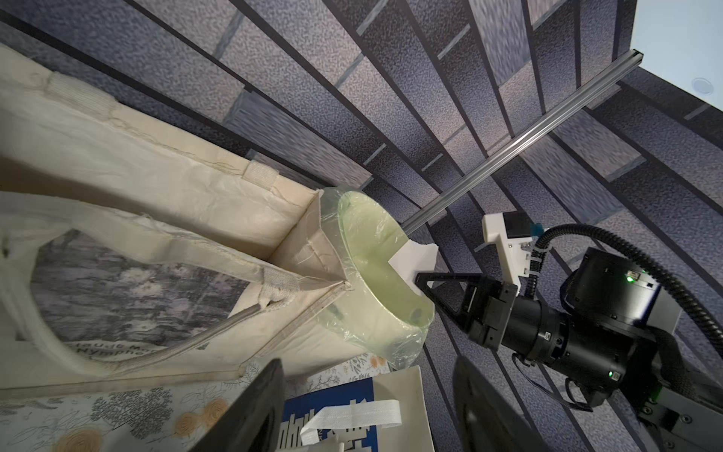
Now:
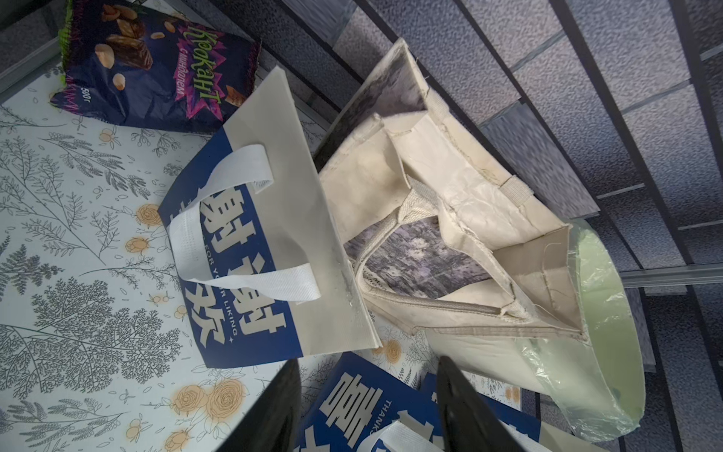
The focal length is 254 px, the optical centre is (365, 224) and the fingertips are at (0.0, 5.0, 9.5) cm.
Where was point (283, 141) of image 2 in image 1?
out of view
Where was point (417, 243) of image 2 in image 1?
[134, 277]
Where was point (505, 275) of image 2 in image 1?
[255, 263]
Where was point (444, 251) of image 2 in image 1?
[182, 269]
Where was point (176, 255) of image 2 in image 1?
out of view
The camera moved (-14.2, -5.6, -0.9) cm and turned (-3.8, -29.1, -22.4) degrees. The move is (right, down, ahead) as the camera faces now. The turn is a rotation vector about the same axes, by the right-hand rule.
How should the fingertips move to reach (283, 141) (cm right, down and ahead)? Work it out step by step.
Same point in image 1: out of view, so can't triangulate
Depth by eye ≈ 18.0 cm
Right of the camera ≈ -5.8 cm
Down from the camera ≈ -5.5 cm
From the fingertips = (right, down, depth) − fingertips = (-5.8, -5.5, 18.0) − (0.0, 5.0, 9.5) = (-5.8, -10.5, 8.5) cm
Between the fingers? no
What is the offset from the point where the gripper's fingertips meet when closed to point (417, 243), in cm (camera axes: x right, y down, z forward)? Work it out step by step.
Same point in image 1: (134, 277)
Lens distortion: small
With the camera's turn undone = (134, 277) rotated by (3.8, 29.1, 22.4) degrees = (305, 201)
Shift in x = 305 − 417 = -112 px
Pixels from centre = 305 − 365 = -60 px
Depth = (focal length × move right − pixels from centre × move ahead) / shift = (254 × (-14.2) − (-60) × (-0.9)) / (-112) = (-3606.8 − 54) / (-112) = -3660.8 / (-112) = 32.7 cm
Right of the camera = (x − centre x) × depth / focal length = (417 − 365) × 32.7 / 254 = 6.7 cm
Down from the camera = (y − centre y) × depth / focal length = (243 − 224) × 32.7 / 254 = 2.4 cm
From the fingertips = (right, down, depth) − fingertips = (6.7, 2.4, 32.7) − (0.0, 5.0, 9.5) = (6.7, -2.6, 23.2) cm
Between the fingers? no
